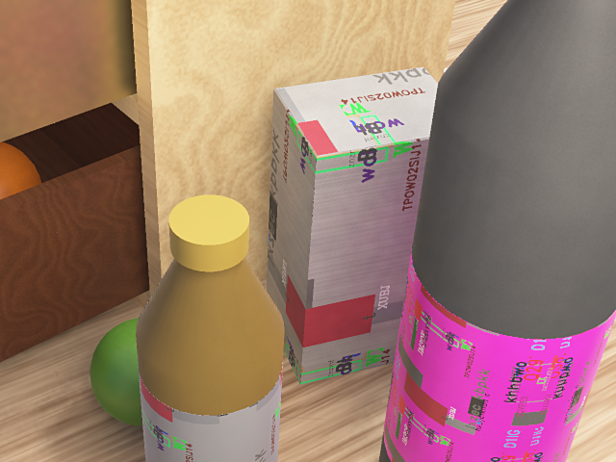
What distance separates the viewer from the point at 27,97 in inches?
18.44

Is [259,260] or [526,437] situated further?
[259,260]

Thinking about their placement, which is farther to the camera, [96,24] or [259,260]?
[259,260]

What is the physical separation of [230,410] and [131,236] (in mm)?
190

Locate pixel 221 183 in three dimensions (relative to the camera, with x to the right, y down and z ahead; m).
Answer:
(-0.048, -0.026, 0.556)

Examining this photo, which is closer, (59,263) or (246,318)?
(246,318)

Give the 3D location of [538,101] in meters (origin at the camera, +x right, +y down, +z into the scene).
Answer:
(0.076, -0.043, 0.332)

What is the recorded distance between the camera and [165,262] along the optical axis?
55.9cm

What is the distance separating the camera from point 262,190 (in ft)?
1.910

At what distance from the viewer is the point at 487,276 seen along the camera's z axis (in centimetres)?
37.0

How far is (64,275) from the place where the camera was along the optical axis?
545 mm

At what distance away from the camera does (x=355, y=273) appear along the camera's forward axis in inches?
20.54

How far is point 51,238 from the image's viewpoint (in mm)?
524

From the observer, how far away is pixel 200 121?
1.705 feet

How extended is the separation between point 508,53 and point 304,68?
22.7cm

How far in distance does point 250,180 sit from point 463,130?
23.9 centimetres

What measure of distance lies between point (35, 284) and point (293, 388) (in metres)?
0.152
